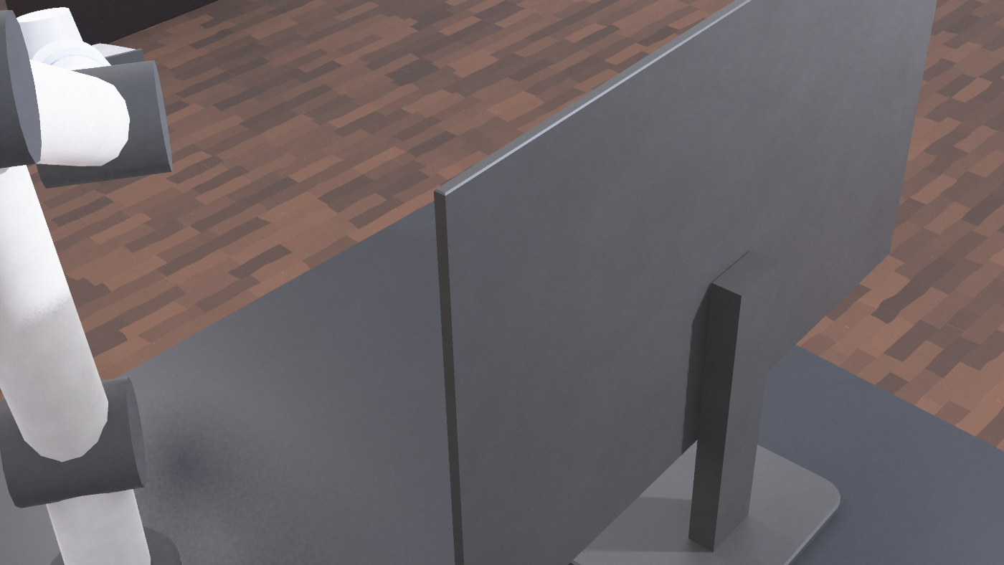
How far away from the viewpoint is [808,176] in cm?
105.6

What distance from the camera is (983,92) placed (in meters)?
3.017

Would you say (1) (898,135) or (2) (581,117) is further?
(1) (898,135)

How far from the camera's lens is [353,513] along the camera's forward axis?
119.1 centimetres

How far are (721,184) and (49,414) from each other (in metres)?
0.487

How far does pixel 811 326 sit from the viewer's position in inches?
46.86

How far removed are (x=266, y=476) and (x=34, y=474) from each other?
0.289 meters

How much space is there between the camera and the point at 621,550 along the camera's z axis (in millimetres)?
1138

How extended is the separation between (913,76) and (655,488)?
42.0cm

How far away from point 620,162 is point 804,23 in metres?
0.218

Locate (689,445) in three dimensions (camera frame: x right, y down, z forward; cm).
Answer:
(14.9, 13.0, 107.5)

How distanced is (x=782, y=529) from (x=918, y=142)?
188.3cm

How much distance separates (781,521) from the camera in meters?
1.161

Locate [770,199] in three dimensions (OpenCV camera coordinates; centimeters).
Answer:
(20.1, -6.2, 101.5)

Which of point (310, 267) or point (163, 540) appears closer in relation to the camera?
point (163, 540)

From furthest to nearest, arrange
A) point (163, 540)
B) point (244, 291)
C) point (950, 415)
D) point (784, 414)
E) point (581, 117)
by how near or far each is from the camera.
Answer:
point (244, 291), point (950, 415), point (784, 414), point (163, 540), point (581, 117)

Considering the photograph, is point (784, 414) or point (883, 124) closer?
point (883, 124)

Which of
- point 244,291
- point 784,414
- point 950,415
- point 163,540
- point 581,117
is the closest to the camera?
point 581,117

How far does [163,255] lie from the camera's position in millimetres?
2569

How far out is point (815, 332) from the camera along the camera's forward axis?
234.8 centimetres

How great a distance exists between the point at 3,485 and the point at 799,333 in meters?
0.725

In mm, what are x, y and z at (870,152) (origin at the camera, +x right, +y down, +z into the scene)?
(311, -110, 1142)

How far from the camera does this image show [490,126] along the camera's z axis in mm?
2936
